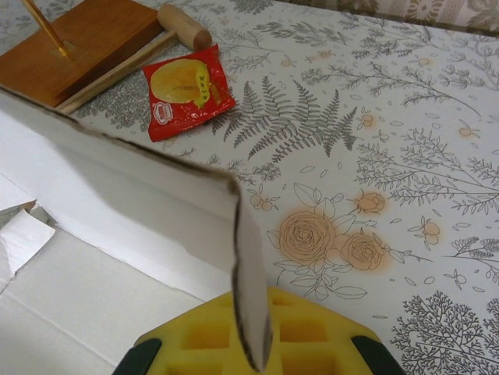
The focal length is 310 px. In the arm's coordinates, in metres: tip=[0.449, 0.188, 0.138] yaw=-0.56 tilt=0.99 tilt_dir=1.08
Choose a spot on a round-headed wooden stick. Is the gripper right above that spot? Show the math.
Round-headed wooden stick: at (185, 30)
Where the gripper would land: (274, 340)
Offset right in the image ≈ -0.077 m
Offset up in the image ≈ 0.295 m
Image right, in the arm's axes = (cos(yaw), sin(yaw)) = (cos(-0.56), sin(-0.56)) = (0.847, -0.531)
Image up, in the arm's axes = (-sin(yaw), cos(yaw)) = (0.531, 0.847)
Move = offset right * image right + offset up * image up = -0.077 * (0.847, -0.531) + 0.295 * (0.531, 0.847) = (0.091, 0.291) m
Goal = tip + move = (0.449, 0.188) + (0.091, 0.291) = (0.540, 0.479) m
Distance to move = sqrt(0.091^2 + 0.291^2) = 0.305 m
Lined up (within 0.02 m)? 0.305 >= 0.02, so no
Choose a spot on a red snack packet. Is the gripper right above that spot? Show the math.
Red snack packet: at (189, 93)
Where the gripper would land: (274, 340)
Offset right in the image ≈ -0.069 m
Offset up in the image ≈ 0.213 m
Image right, in the arm's axes = (cos(yaw), sin(yaw)) = (cos(-0.56), sin(-0.56)) = (0.847, -0.531)
Image up, in the arm's axes = (-sin(yaw), cos(yaw)) = (0.531, 0.847)
Move = offset right * image right + offset up * image up = -0.069 * (0.847, -0.531) + 0.213 * (0.531, 0.847) = (0.055, 0.217) m
Goal = tip + move = (0.449, 0.188) + (0.055, 0.217) = (0.504, 0.405) m
Distance to move = sqrt(0.055^2 + 0.217^2) = 0.224 m
Lined up (within 0.02 m)? 0.224 >= 0.02, so no
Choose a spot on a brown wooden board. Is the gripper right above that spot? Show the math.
Brown wooden board: at (103, 31)
Where the gripper would land: (274, 340)
Offset right in the image ≈ -0.179 m
Offset up in the image ≈ 0.322 m
Image right, in the arm's axes = (cos(yaw), sin(yaw)) = (cos(-0.56), sin(-0.56)) = (0.847, -0.531)
Image up, in the arm's axes = (-sin(yaw), cos(yaw)) = (0.531, 0.847)
Move = offset right * image right + offset up * image up = -0.179 * (0.847, -0.531) + 0.322 * (0.531, 0.847) = (0.019, 0.368) m
Goal = tip + move = (0.449, 0.188) + (0.019, 0.368) = (0.468, 0.556) m
Distance to move = sqrt(0.019^2 + 0.368^2) = 0.368 m
Lined up (within 0.02 m)? 0.368 >= 0.02, so no
